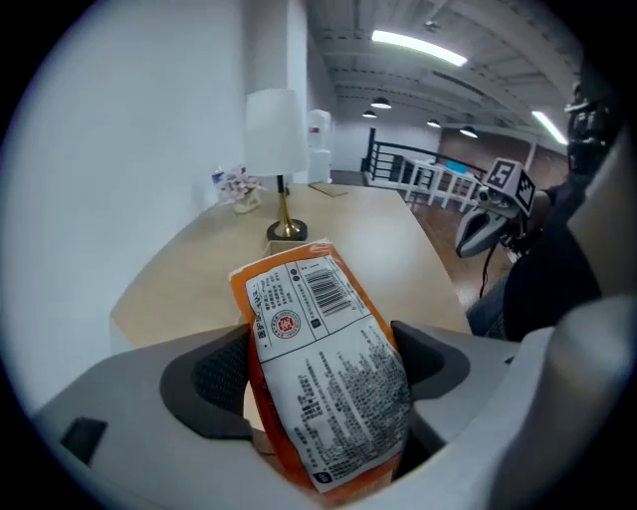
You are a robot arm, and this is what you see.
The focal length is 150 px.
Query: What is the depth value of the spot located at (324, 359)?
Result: Maybe 0.2ft.
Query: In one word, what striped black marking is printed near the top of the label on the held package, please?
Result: Barcode
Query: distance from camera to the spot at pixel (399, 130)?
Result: Approximately 12.4ft.
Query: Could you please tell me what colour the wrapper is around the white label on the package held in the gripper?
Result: The wrapper is orange.
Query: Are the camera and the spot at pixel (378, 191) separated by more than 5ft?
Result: no
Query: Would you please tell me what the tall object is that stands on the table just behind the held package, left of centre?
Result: It is a table lamp with a white shade.
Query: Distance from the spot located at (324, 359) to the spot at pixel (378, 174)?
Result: About 15.2ft, straight-line.
